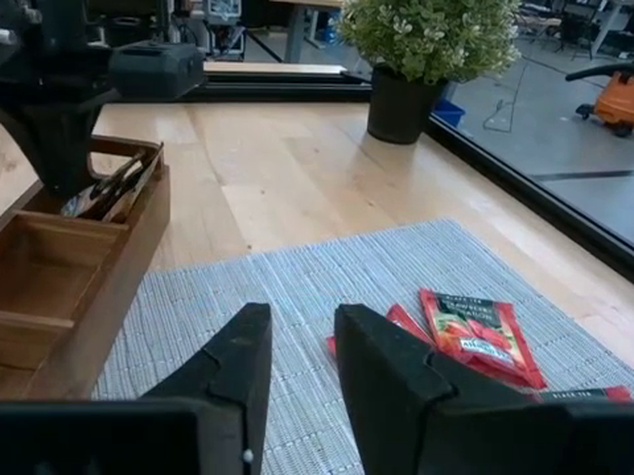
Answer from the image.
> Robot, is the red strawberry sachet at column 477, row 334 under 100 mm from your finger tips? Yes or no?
no
